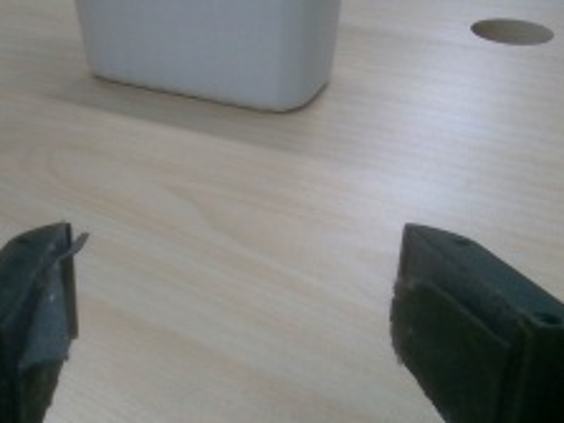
How far is the spot at (x=312, y=153) from me, looking through this camera?
A: 0.267 m
B: 0.424 m
Answer: A: 0.267 m
How far is the spot at (x=489, y=143) from me, looking through this camera?
A: 0.278 m
B: 0.149 m
Answer: A: 0.278 m
How far is the spot at (x=51, y=305) from me, looking through this camera?
A: 0.147 m
B: 0.080 m
C: 0.273 m
Answer: B: 0.080 m
How far is the spot at (x=69, y=39) from me, looking through this camera?
A: 0.383 m
B: 0.194 m
Answer: A: 0.383 m
How far is the spot at (x=539, y=264) from me, looking through this camera?
A: 0.211 m
B: 0.370 m
C: 0.120 m
D: 0.068 m
Answer: A: 0.211 m
How far is the spot at (x=337, y=6) from me, looking through this camera?
A: 0.136 m
B: 0.647 m
C: 0.296 m
D: 0.062 m
Answer: C: 0.296 m
